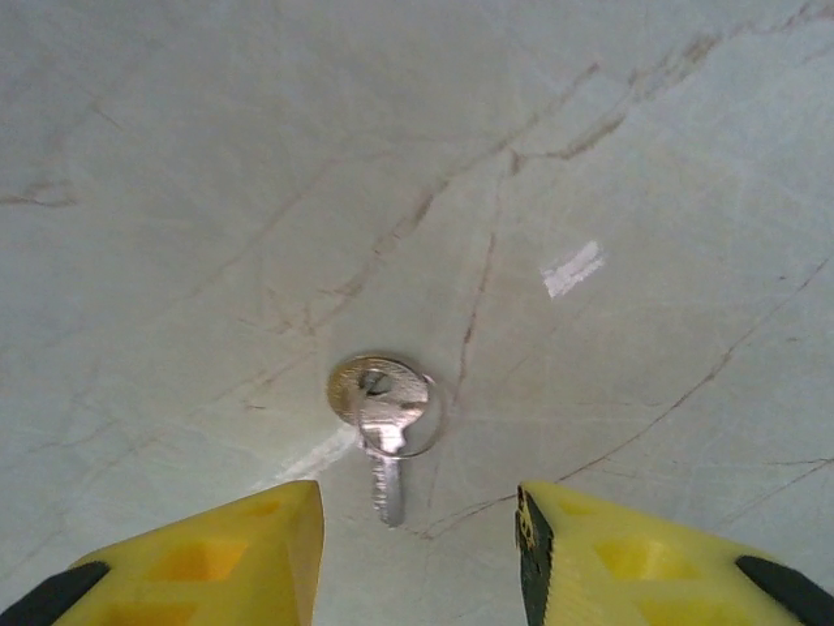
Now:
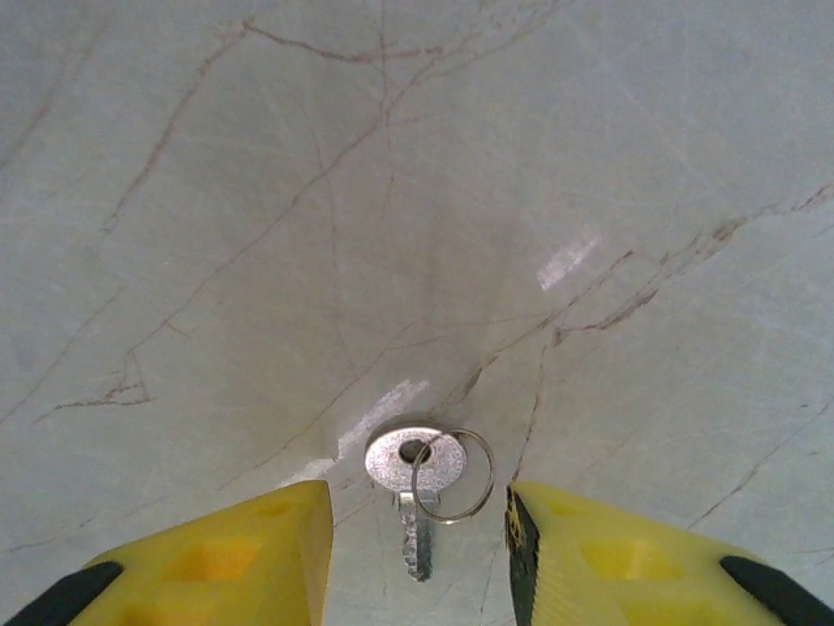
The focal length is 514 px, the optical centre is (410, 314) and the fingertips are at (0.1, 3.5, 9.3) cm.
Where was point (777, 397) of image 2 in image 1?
[753, 265]
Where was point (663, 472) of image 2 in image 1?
[630, 350]
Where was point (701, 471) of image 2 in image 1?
[670, 349]
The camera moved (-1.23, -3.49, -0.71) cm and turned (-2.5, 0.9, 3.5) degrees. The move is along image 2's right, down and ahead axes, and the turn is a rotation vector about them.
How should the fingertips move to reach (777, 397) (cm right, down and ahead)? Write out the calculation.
Match in image 1: (753, 265)
Lens distortion: small
With the camera's turn undone = (753, 265) rotated by (2.5, -0.9, -3.5) degrees = (739, 222)
Parallax in y = 222 − 397 = -175 px
Pixels from centre = 222 − 314 = -92 px
Depth = (focal length × move down − pixels from centre × move ahead) / parallax = (514 × (-3.49) − (-92) × (-0.71)) / (-175) = (-1793.86 − 65.32) / (-175) = -1859.18 / (-175) = 10.6 cm
Right of the camera = (x − centre x) × depth / focal length = (777 − 410) × 10.6 / 514 = 7.6 cm
Down from the camera = (y − centre y) × depth / focal length = (397 − 314) × 10.6 / 514 = 1.7 cm
From the fingertips = (right, down, depth) − fingertips = (7.6, 1.7, 10.6) − (0.1, 3.5, 9.3) = (7.5, -1.8, 1.3) cm
If I closed now, would that point be between the fingertips? no
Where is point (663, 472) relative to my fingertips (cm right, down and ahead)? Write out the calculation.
Match in image 1: (630, 350)
Lens distortion: small
With the camera's turn undone = (630, 350) rotated by (2.5, -0.9, -3.5) degrees = (621, 314)
Parallax in y = 314 − 472 = -158 px
Pixels from centre = 314 − 314 = 0 px
Depth = (focal length × move down − pixels from centre × move ahead) / parallax = (514 × (-3.49) − 0 × (-0.71)) / (-158) = (-1793.86 − 0) / (-158) = -1793.86 / (-158) = 11.4 cm
Right of the camera = (x − centre x) × depth / focal length = (663 − 410) × 11.4 / 514 = 5.6 cm
Down from the camera = (y − centre y) × depth / focal length = (472 − 314) × 11.4 / 514 = 3.5 cm
From the fingertips = (right, down, depth) − fingertips = (5.6, 3.5, 11.4) − (0.1, 3.5, 9.3) = (5.5, 0.0, 2.1) cm
If I closed now, would that point be between the fingertips? no
